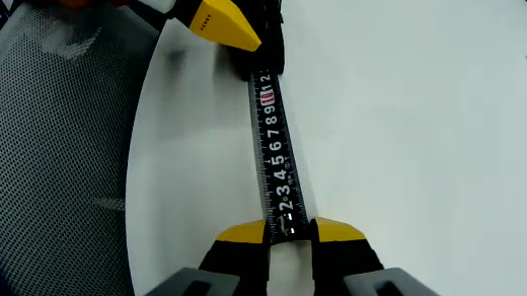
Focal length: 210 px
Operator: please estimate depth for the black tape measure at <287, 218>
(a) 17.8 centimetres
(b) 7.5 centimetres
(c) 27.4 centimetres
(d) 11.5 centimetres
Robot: d
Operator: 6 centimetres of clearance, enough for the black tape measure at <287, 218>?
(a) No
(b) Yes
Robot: b
